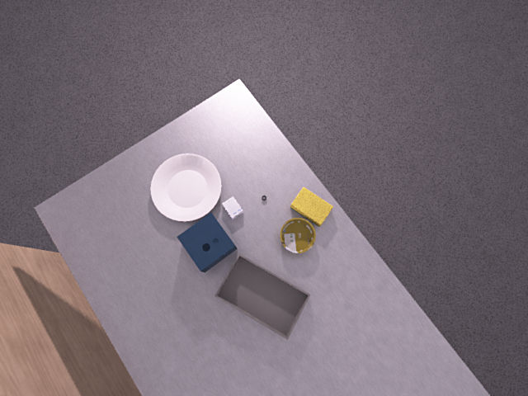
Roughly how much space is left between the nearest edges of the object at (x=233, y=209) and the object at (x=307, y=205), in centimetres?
13.2 cm

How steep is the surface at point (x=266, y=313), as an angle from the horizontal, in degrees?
0°

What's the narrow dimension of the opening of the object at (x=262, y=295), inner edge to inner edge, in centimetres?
11.5 cm

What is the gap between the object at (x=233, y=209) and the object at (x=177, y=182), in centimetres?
1.4 cm

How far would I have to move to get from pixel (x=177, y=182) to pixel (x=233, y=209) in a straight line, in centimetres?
18.3 cm

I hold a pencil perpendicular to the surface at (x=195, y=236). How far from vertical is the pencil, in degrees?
0°

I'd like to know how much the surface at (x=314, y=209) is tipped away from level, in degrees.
0°

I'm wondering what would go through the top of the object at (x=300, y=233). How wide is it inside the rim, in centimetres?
8.8 cm

